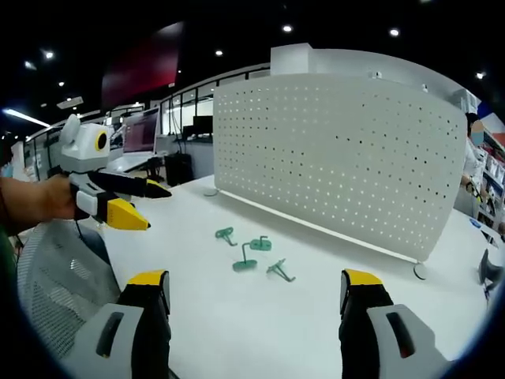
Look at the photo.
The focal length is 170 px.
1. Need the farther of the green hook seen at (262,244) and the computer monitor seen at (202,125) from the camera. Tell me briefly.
Looks like the computer monitor.
